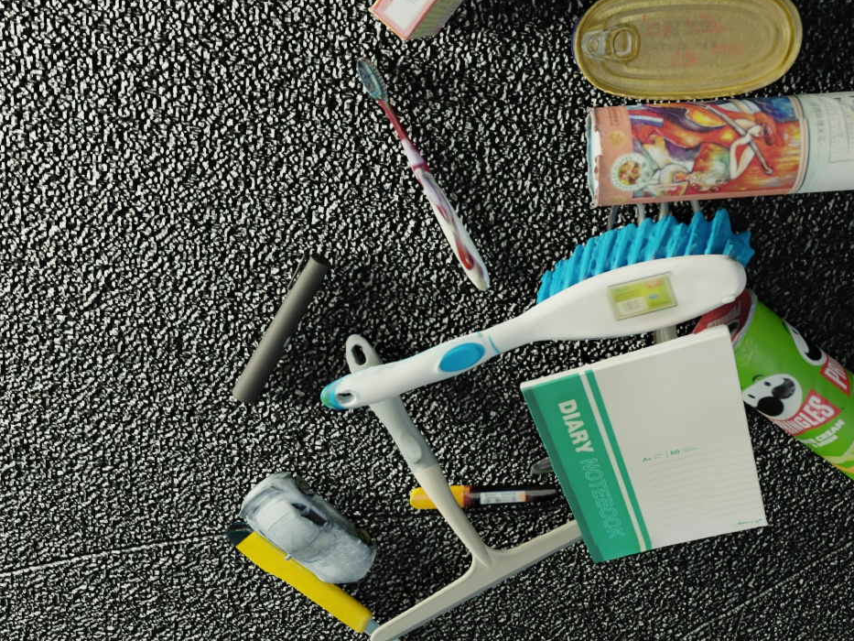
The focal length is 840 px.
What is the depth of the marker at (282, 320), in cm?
63.8
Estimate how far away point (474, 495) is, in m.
0.693
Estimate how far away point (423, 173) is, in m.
0.596
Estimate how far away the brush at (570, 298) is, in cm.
60.1
